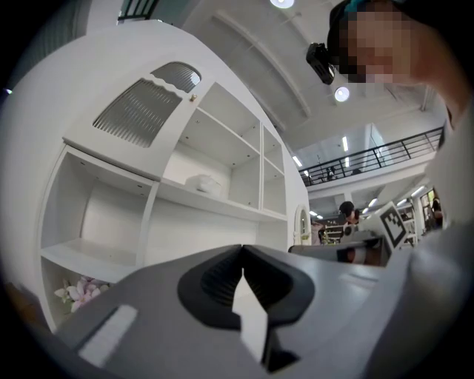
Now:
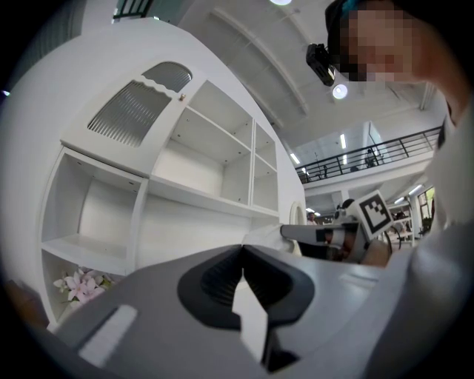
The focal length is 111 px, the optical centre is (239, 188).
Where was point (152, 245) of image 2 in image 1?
[159, 250]
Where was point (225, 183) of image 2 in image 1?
[233, 186]
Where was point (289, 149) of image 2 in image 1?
[291, 151]
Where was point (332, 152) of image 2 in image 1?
[335, 155]
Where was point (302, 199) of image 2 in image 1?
[306, 202]
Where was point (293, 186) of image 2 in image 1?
[298, 189]
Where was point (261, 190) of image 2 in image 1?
[269, 193]
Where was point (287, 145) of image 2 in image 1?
[289, 148]
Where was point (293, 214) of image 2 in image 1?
[298, 217]
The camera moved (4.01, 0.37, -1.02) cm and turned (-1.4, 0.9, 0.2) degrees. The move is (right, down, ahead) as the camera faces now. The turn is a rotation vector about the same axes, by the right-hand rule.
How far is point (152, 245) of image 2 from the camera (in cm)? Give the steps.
Same point in image 1: (159, 250)
Lens distortion: too large to triangulate
Depth ~ 38.6 cm
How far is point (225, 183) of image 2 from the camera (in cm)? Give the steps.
Same point in image 1: (233, 186)
Lens distortion: small
With the camera's turn undone = (233, 186) rotated by (1.4, -0.9, -0.2) degrees = (231, 183)
Shift in x = 231 - 225 = 6 px, too small to triangulate
Depth ~ 69.7 cm
